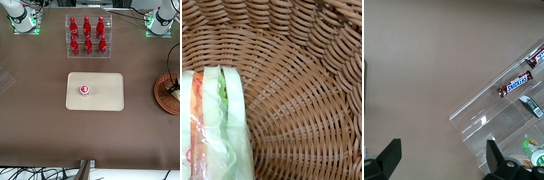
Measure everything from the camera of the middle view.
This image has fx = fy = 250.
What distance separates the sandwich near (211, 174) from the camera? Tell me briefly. Around 13.7 centimetres.
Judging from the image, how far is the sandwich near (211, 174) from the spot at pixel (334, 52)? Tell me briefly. About 13.1 centimetres.
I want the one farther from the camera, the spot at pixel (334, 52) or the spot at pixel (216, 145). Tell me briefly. The spot at pixel (334, 52), it's more distant.
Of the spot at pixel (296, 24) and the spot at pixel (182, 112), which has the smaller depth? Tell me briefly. The spot at pixel (182, 112) is nearer.
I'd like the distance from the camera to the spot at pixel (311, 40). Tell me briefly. The camera is 21.7 centimetres from the spot at pixel (311, 40).
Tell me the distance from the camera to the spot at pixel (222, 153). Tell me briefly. 14.8 centimetres.
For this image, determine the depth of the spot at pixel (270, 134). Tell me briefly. Around 22.1 centimetres.
